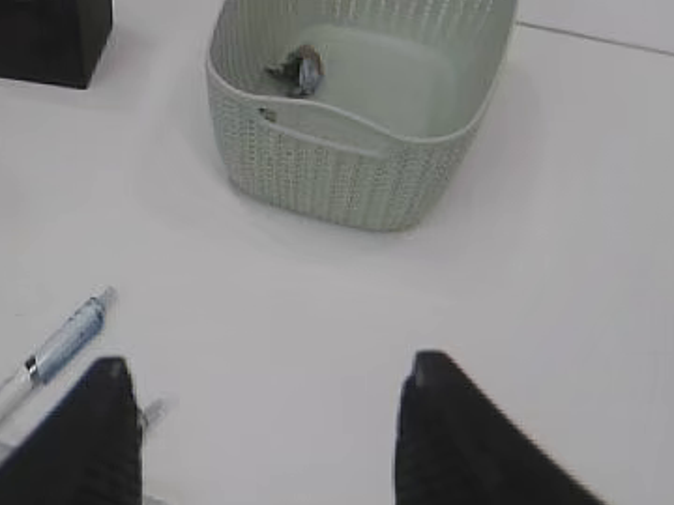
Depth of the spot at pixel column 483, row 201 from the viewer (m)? 0.556 metres
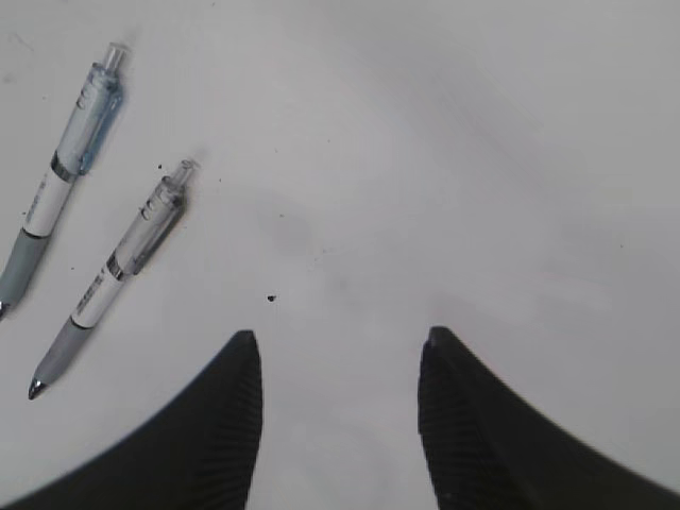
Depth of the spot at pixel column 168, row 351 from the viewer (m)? 0.254 metres
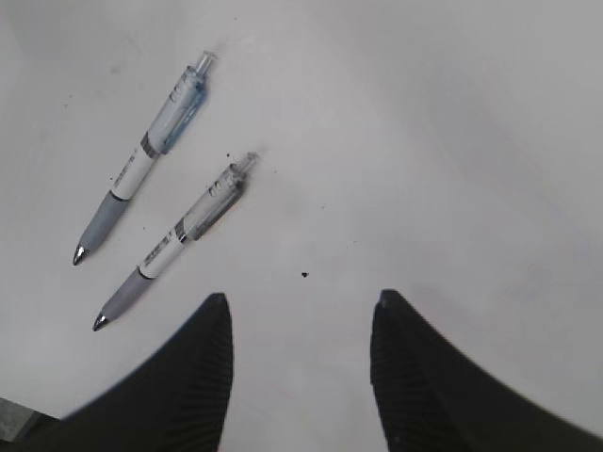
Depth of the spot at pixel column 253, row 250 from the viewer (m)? 0.256 metres
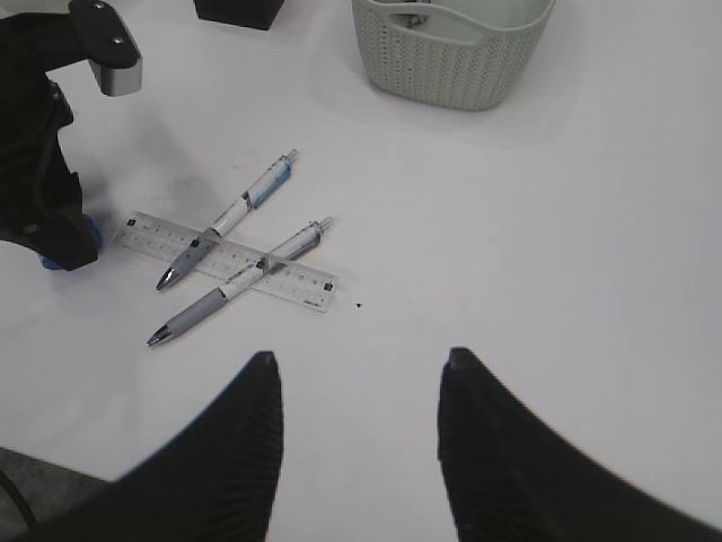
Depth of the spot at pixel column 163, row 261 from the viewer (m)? 0.390 metres
